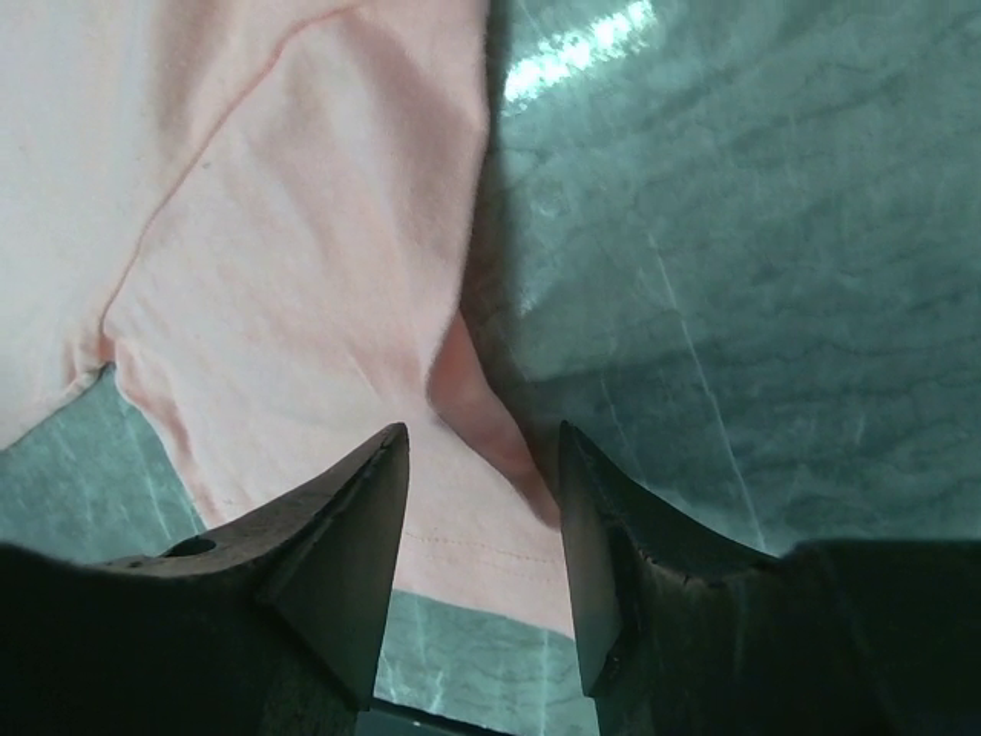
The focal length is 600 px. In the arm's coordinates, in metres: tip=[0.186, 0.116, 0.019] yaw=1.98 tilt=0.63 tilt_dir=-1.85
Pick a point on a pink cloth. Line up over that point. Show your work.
Pink cloth: pixel (239, 180)
Spot straight below the gripper: (487, 433)
Offset right in the picture ≈ -0.084 m
Offset up in the picture ≈ 0.054 m
Picture right, in the arm's axes = (cos(yaw), sin(yaw)) = (cos(1.98), sin(1.98)) = (-0.398, 0.917)
Picture up, in the arm's axes = (-sin(yaw), cos(yaw)) = (-0.917, -0.398)
Move = offset right × picture right + offset up × picture up = -0.084 × (-0.398, 0.917) + 0.054 × (-0.917, -0.398) = (-0.016, -0.099) m
New position = tip + move = (0.186, 0.116) + (-0.016, -0.099) = (0.170, 0.017) m
Length of the move = √((-0.016)² + (-0.099)²) = 0.100 m
Lined up already (within 0.02 m)? 0.100 ≥ 0.02, so no
